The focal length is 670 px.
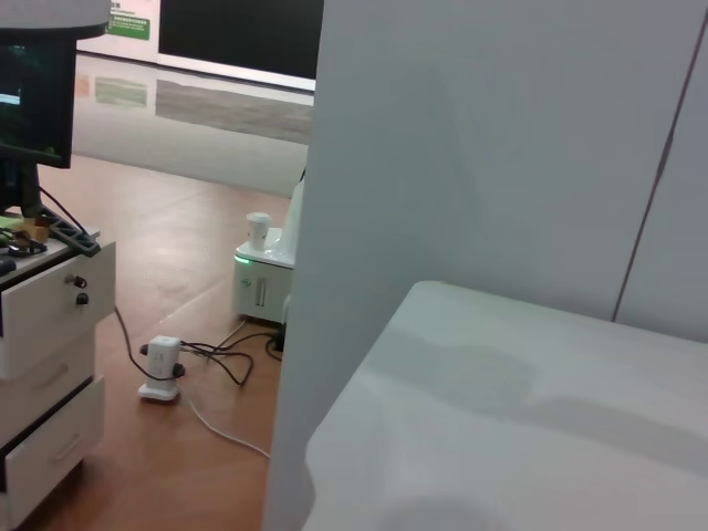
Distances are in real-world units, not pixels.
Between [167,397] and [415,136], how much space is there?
1014 millimetres

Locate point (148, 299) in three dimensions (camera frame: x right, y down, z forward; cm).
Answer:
(-59.7, 8.7, 188.8)

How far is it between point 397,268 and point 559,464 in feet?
1.127

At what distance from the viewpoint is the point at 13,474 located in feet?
3.414

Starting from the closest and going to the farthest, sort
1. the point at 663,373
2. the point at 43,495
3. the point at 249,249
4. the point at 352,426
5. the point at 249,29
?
the point at 352,426 < the point at 663,373 < the point at 43,495 < the point at 249,249 < the point at 249,29

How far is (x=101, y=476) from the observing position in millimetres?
1240

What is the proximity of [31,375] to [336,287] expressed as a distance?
0.561 m

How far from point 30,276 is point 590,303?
79.4 centimetres

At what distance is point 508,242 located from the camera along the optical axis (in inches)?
28.22

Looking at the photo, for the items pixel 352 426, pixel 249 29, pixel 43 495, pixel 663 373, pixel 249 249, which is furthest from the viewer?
pixel 249 29

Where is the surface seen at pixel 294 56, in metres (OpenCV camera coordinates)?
(-0.346, -1.096, 3.487)

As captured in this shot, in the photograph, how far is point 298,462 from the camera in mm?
872

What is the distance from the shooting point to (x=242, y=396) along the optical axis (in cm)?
154.5

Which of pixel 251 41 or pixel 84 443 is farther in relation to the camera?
pixel 251 41

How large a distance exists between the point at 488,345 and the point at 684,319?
0.786 feet

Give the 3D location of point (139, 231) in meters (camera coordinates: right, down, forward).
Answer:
(-0.771, -0.127, 2.340)

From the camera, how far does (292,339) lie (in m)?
0.822

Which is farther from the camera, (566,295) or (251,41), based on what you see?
(251,41)

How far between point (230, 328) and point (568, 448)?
1446mm

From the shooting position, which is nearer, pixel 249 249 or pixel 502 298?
pixel 502 298

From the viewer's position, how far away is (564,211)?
2.269 feet

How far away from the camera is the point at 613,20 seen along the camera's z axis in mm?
626

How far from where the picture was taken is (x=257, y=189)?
295.6cm
